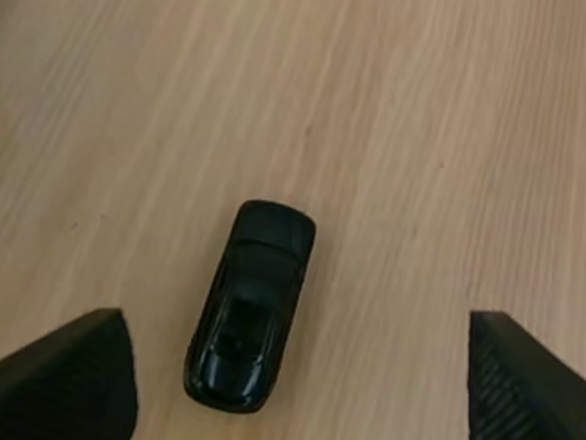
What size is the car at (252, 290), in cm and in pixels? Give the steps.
Real size ~ 6.6 cm
Endpoints: (220, 407), (277, 204)
Size in pixels = sqrt((277 - 220)**2 + (407 - 204)**2) = 211 px
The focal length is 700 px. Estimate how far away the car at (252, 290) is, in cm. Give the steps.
Depth = focal length * real size / size in pixels = 700 * 6.6 / 211 = 21.9 cm
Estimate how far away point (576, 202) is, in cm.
27.8
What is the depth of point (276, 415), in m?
0.220
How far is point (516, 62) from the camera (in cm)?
29.8
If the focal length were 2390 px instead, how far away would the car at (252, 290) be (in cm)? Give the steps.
Depth = focal length * real size / size in pixels = 2390 * 6.6 / 211 = 74.8 cm
